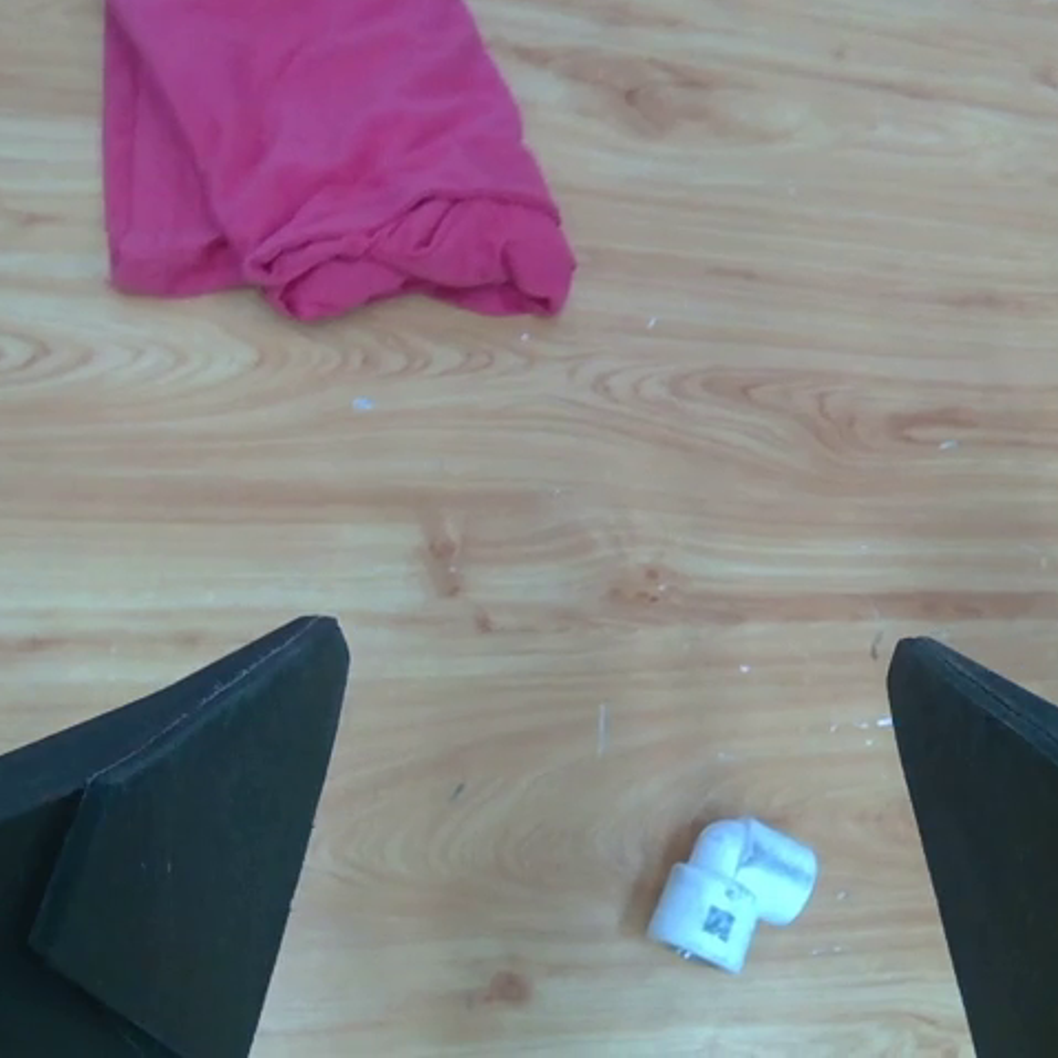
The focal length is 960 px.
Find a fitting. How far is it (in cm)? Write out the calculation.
Position in the image: (732, 889)
Edge pixels: (703, 959), (769, 826)
Apparent span = √((769 − 703)² + (959 − 826)²) = 148 px
Actual span ≈ 5.5 cm
Distance = focal length × actual span / apparent span = 960 × 5.5 / 148 = 35.7 cm
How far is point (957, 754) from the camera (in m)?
0.120
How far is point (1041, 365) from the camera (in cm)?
52.3
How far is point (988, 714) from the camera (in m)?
0.110
